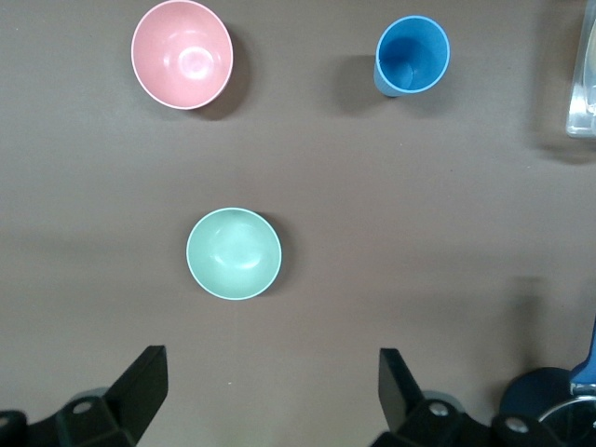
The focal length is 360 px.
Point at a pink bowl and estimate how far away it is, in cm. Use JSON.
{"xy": [181, 51], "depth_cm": 51.2}
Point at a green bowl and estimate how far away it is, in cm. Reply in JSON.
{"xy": [233, 247], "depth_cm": 56.4}
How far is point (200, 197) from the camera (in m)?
0.558
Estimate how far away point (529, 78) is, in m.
0.505
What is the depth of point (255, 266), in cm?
56.2
